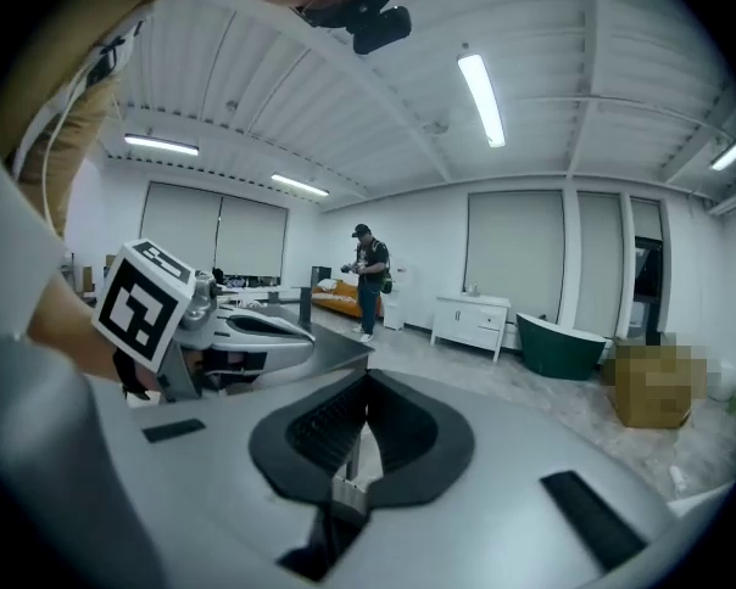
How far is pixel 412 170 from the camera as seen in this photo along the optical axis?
110.88 inches

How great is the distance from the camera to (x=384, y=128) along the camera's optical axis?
1822 millimetres

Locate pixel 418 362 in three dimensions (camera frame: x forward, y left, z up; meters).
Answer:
(2.164, -0.618, -0.836)

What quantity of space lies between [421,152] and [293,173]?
2.573 m

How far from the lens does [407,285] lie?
349.6cm

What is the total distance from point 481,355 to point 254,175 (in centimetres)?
547.4

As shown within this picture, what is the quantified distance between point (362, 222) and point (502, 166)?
311.6 centimetres

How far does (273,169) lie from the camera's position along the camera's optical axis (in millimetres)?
3012

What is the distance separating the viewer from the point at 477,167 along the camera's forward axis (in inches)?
90.69

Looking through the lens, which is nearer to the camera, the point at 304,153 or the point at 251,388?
the point at 251,388

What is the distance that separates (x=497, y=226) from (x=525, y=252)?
1.974 ft

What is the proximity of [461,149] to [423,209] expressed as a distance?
1347mm

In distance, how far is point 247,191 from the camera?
11.969 feet

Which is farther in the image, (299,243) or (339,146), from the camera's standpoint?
(299,243)

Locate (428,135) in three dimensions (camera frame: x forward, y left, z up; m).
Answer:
(1.825, -0.785, 2.040)

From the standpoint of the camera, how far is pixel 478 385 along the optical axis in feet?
5.341

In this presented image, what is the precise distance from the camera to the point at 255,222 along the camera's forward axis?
408.3 cm

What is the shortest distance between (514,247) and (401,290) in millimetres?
2030

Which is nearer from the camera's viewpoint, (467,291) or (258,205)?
(467,291)

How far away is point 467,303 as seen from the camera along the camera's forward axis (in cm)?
236.5

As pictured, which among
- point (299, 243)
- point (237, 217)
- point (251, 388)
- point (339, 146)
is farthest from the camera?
point (299, 243)

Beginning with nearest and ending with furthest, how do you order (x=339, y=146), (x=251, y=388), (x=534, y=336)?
(x=251, y=388) < (x=534, y=336) < (x=339, y=146)

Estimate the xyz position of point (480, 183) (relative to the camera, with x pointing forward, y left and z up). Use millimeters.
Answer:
(2499, -1916, 1860)
